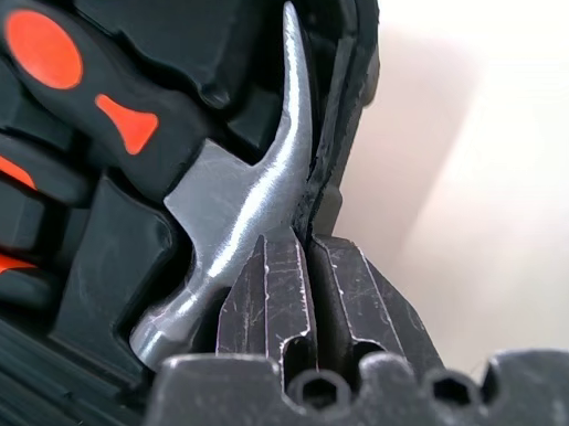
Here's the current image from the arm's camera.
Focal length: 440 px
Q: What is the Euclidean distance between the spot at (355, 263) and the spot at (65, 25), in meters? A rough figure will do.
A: 0.11m.
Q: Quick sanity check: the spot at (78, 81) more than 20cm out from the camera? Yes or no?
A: No.
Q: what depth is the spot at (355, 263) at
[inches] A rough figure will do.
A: 3in.
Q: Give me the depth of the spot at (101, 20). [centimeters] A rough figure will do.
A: 11cm.
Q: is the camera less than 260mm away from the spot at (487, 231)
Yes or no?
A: Yes.
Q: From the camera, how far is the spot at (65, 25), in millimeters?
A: 128mm.
